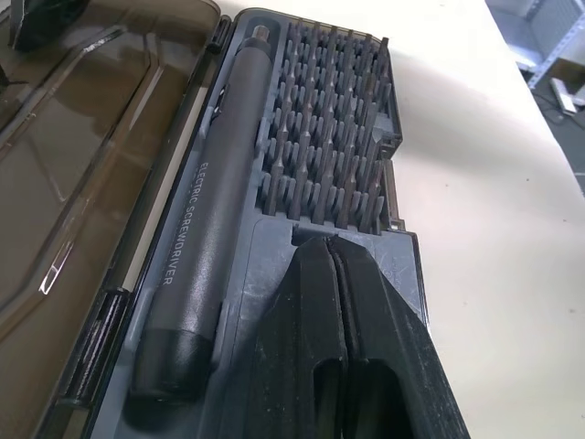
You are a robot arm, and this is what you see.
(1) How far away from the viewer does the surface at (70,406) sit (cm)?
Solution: 7.7 cm
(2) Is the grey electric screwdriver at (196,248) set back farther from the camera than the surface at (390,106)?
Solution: No
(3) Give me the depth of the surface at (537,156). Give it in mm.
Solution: 184 mm
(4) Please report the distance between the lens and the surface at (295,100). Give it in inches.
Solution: 5.7 in
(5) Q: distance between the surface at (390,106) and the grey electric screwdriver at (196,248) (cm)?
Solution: 10.6 cm
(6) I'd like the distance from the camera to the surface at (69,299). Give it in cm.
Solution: 9.4 cm
